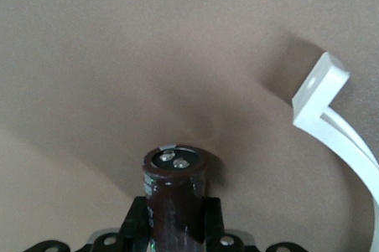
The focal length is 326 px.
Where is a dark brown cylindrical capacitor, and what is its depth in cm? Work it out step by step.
Pixel: (176, 210)
Endpoints: (148, 215), (203, 217)
Apparent size = √((203 − 148)² + (217 − 215)²) = 55 px
Actual size ≈ 2.4 cm
Distance = focal length × actual size / apparent size = 326 × 2.4 / 55 = 14.2 cm
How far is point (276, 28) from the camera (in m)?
0.135
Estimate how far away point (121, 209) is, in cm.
18.3
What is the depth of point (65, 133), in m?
0.174
